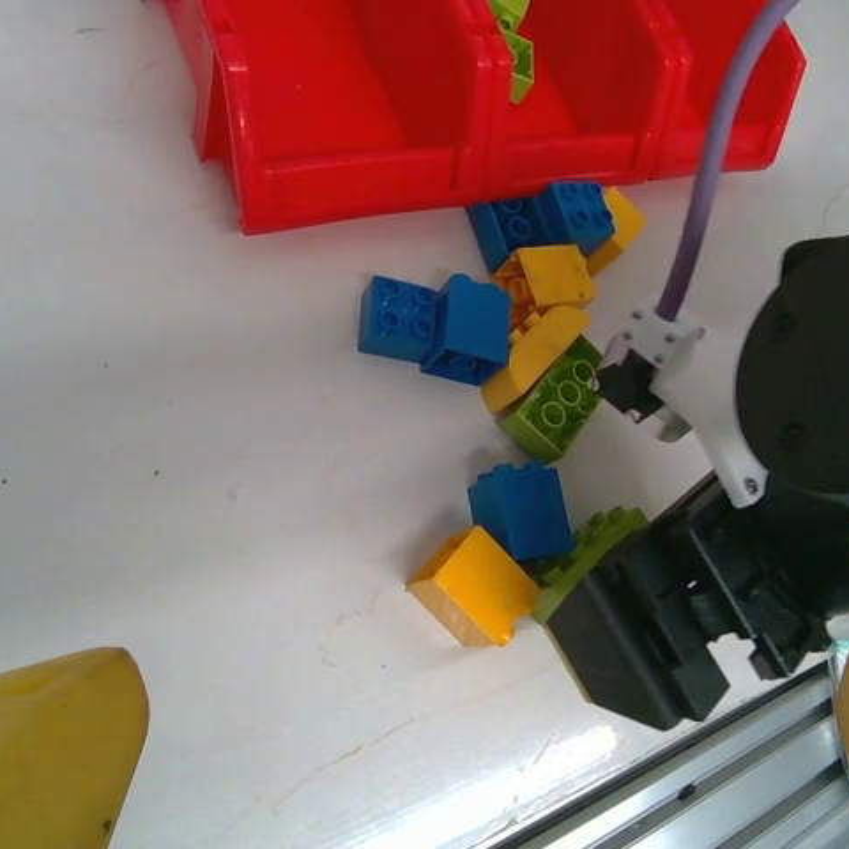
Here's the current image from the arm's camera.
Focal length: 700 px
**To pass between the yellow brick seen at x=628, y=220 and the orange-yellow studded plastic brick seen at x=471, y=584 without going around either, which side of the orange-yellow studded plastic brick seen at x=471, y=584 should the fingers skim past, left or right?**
right

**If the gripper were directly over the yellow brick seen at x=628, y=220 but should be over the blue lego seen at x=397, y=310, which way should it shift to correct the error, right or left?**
left

